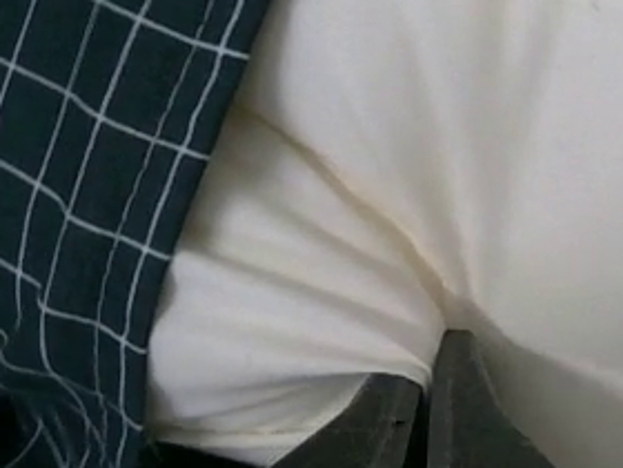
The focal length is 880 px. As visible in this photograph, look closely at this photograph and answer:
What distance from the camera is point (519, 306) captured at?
5.86 inches

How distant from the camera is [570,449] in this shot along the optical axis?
145 millimetres

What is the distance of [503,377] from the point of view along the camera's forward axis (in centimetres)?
15.2

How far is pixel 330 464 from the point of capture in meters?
0.091

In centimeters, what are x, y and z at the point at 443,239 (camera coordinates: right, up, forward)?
(2.3, -0.1, 15.2)

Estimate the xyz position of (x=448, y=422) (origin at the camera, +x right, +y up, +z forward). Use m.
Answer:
(0.016, -0.022, 0.101)

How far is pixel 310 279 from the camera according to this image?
151mm

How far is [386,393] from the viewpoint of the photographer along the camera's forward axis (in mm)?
115

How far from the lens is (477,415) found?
103 mm

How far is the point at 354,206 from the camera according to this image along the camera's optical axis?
156 millimetres

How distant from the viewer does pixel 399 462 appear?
0.093 meters
